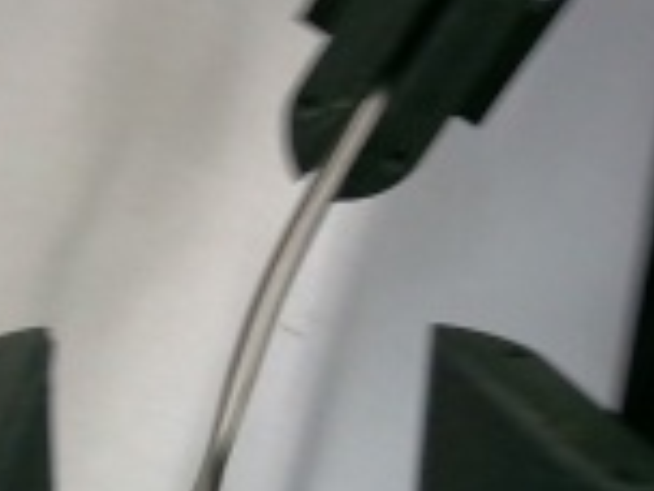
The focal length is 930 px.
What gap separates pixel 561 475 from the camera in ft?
0.258

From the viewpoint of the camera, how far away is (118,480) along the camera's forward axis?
177 mm

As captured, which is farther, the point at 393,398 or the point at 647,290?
the point at 647,290

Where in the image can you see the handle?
(281, 282)

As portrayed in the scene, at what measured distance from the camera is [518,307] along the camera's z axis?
0.696ft

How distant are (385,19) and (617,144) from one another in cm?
11.6

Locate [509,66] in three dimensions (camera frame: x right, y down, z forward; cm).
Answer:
(2.5, -2.4, 13.9)

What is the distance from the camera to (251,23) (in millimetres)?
222

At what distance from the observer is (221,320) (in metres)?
0.195

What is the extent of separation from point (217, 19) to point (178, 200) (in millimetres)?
47

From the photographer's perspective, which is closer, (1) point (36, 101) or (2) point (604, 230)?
(1) point (36, 101)

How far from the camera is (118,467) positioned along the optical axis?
0.178 meters

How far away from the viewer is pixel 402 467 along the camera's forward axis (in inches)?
7.59

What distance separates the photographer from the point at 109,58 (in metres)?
0.211

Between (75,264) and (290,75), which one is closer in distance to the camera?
(75,264)

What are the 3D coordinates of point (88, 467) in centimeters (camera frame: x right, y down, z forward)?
(-4.7, 4.4, 17.7)

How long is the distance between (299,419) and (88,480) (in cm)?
4.5
